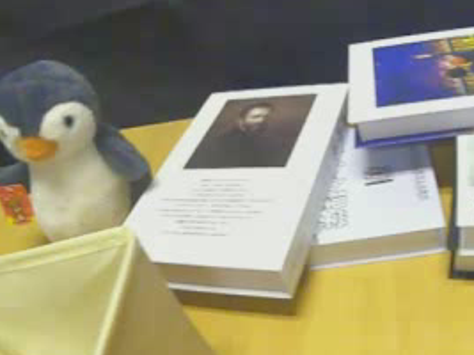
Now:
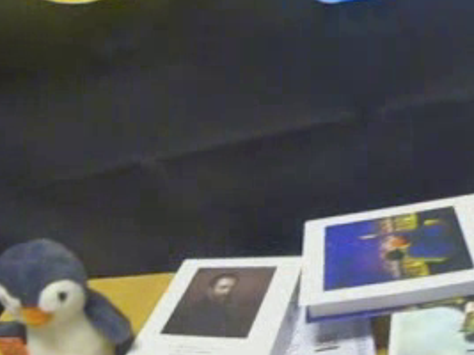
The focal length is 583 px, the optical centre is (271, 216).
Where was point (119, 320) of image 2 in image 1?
[136, 156]
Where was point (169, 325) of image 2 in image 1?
[193, 159]
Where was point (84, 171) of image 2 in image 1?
[99, 20]
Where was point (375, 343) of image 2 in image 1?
[436, 174]
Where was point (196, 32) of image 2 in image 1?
out of view
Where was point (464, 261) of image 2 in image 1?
out of view
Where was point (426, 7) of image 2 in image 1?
out of view
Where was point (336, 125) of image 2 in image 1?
out of view
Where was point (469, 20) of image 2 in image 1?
out of view
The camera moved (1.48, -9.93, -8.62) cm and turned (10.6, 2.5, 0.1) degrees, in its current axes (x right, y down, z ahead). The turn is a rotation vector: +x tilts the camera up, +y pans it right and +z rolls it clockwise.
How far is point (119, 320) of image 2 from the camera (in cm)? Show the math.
Same point in image 1: (136, 156)
Lens distortion: too large to triangulate
Depth by eye ≈ 64.3 cm
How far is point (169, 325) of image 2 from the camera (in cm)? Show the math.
Same point in image 1: (193, 159)
Lens distortion: too large to triangulate
Depth by eye ≈ 66.1 cm
